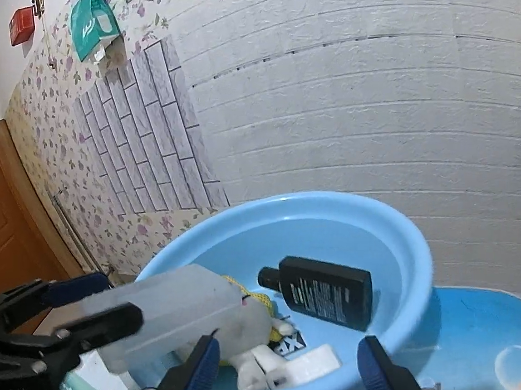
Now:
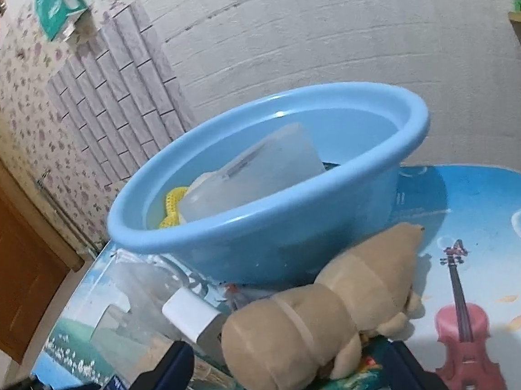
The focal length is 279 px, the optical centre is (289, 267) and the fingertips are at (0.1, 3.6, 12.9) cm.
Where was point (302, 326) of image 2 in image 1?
out of view
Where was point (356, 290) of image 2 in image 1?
out of view
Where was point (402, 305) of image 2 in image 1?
out of view
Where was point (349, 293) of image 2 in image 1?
out of view
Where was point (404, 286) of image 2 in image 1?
out of view
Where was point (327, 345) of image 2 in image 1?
out of view
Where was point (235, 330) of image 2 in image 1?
out of view
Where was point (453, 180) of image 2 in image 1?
[451, 309]
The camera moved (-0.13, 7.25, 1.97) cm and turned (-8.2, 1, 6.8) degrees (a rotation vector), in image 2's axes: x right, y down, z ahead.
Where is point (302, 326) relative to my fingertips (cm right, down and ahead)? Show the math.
In image 1: out of view, so can't triangulate
Depth: about 11.1 cm
Right of the camera = (x - centre x) * depth / focal length = (302 - 289) * 11.1 / 279 = 0.5 cm
Down from the camera = (y - centre y) * depth / focal length = (326 - 267) * 11.1 / 279 = 2.3 cm
From the fingertips = (right, down, depth) - fingertips = (0.5, 2.3, 11.1) - (0.1, 3.6, 12.9) = (0.4, -1.3, -1.8) cm
If I closed now, would that point be between the fingertips? maybe
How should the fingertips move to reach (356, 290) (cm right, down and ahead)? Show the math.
In image 1: out of view, so can't triangulate
Depth: about 12.5 cm
Right of the camera = (x - centre x) * depth / focal length = (356 - 289) * 12.5 / 279 = 3.0 cm
Down from the camera = (y - centre y) * depth / focal length = (290 - 267) * 12.5 / 279 = 1.0 cm
From the fingertips = (right, down, depth) - fingertips = (3.0, 1.0, 12.5) - (0.1, 3.6, 12.9) = (2.9, -2.6, -0.4) cm
If I closed now, would that point be between the fingertips? no
